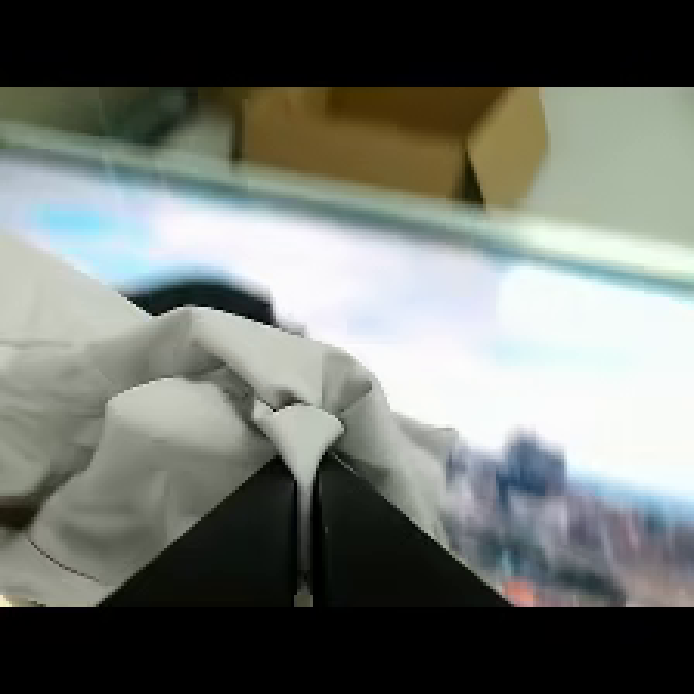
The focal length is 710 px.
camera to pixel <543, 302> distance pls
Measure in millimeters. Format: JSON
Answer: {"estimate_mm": 1041}
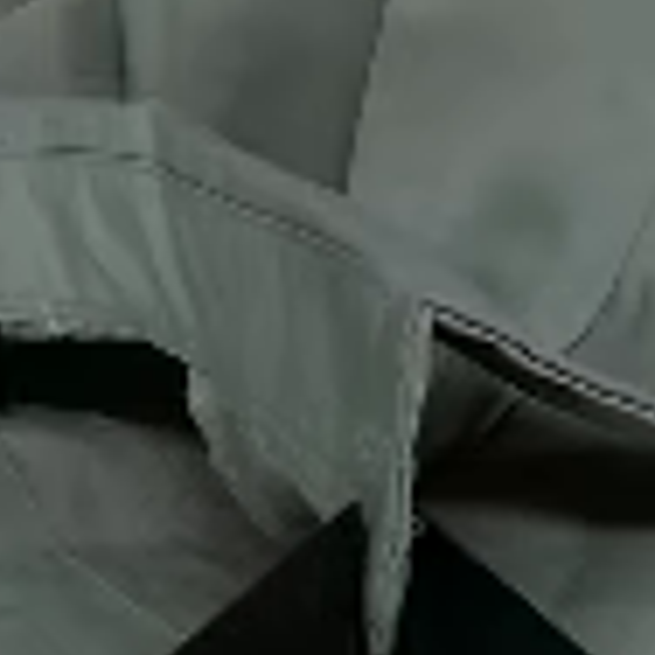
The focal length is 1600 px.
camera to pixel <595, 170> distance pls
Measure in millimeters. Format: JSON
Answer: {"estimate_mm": 375}
